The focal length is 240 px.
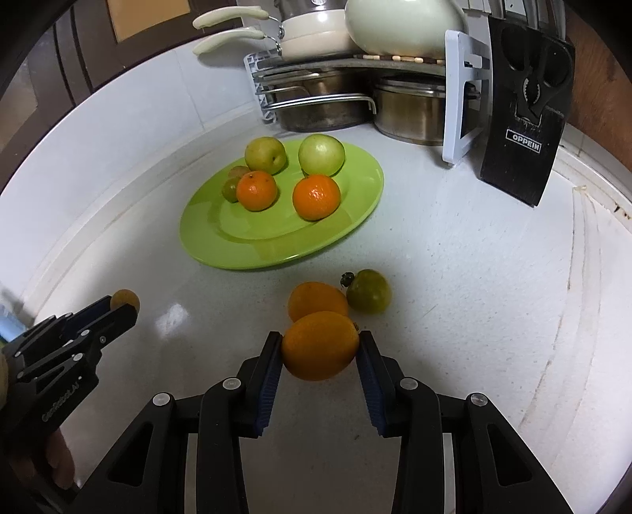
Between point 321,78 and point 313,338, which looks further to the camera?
point 321,78

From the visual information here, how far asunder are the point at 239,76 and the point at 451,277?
20.46 inches

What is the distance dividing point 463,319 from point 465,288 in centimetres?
2.6

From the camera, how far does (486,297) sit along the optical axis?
14.5 cm

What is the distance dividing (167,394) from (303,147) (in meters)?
0.246

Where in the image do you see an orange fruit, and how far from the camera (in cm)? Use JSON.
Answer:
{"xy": [320, 345], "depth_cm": 10.1}

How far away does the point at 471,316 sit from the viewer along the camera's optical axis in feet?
0.460

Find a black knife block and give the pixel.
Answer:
[525, 119]

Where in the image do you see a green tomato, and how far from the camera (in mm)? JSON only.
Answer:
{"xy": [369, 291], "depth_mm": 141}

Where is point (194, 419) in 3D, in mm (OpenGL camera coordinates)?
(-41, -48, -61)

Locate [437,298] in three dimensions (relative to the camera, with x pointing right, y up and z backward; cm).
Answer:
(8.1, -1.8, -15.3)

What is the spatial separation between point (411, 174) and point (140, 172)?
456mm

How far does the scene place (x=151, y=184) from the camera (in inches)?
14.25

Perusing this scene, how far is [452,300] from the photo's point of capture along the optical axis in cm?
15.0

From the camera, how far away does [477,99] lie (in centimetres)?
21.6

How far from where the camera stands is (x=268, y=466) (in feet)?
0.345

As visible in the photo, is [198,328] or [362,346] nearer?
[362,346]

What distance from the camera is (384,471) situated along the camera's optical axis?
0.312 ft

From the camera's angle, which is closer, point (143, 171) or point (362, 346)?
point (362, 346)

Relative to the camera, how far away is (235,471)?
4.1cm
